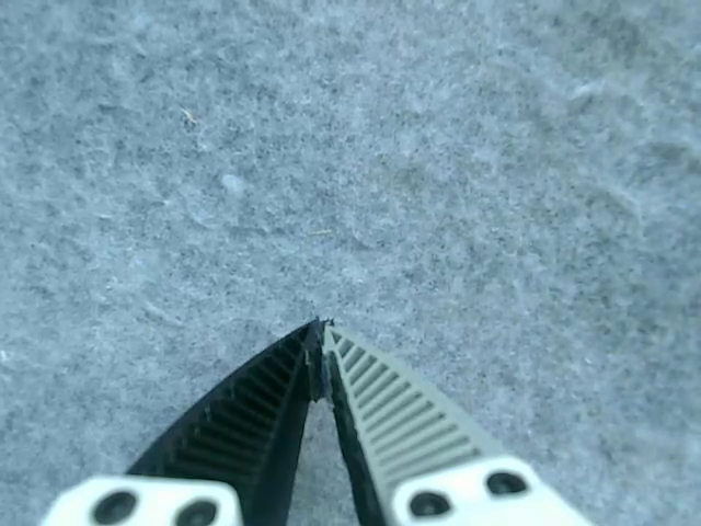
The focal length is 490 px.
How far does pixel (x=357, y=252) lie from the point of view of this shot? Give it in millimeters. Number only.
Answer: 130
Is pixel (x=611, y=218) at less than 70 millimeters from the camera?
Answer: Nope.
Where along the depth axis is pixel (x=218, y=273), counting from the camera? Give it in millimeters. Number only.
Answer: 131
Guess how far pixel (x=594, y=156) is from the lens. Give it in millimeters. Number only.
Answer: 124
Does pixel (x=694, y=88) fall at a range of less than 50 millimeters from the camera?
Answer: Nope.
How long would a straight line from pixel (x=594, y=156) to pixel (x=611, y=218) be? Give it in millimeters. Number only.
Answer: 17
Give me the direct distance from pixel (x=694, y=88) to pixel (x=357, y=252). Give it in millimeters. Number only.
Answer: 92
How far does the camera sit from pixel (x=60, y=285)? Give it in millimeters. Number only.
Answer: 133
